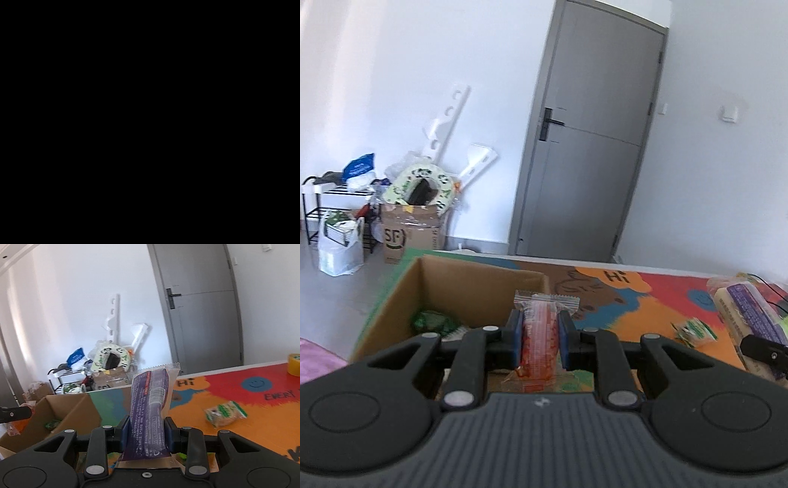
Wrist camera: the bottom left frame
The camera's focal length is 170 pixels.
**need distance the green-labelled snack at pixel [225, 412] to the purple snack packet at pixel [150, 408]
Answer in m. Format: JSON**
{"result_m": 0.26}

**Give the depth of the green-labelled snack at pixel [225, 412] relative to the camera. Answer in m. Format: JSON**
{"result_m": 0.33}

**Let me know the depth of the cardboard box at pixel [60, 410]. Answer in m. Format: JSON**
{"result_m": 0.40}

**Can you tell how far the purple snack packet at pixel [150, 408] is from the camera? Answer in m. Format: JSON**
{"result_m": 0.13}

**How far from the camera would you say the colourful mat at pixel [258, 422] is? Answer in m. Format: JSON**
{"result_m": 0.30}

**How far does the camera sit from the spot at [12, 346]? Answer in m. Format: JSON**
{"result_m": 2.15}

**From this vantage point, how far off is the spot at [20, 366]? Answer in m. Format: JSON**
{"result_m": 2.29}

